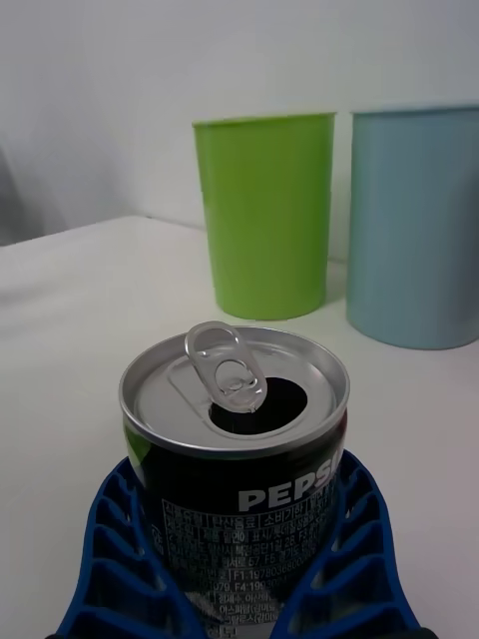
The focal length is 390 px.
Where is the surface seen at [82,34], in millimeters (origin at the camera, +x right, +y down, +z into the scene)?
(-364, -686, 923)

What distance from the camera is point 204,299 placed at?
1.806ft

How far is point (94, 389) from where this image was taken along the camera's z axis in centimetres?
38.1

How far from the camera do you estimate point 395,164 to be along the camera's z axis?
13.06 inches

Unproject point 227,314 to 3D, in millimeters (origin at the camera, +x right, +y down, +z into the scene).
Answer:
(-11, -11, 504)

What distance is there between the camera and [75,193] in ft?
4.247

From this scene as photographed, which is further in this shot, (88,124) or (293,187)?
(88,124)

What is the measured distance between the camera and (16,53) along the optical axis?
3.985 ft

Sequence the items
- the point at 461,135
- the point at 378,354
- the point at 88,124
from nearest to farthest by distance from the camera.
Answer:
the point at 461,135
the point at 378,354
the point at 88,124

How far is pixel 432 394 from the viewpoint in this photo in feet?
1.108

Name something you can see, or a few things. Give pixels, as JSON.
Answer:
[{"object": "can", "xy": [235, 439]}]

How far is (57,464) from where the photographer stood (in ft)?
0.976

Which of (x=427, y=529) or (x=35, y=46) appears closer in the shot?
(x=427, y=529)

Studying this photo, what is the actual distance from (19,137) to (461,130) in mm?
1635

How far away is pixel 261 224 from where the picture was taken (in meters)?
0.423

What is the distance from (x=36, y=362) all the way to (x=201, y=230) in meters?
0.529

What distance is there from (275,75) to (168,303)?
38.9 cm

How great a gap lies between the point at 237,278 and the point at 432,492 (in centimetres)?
29.7
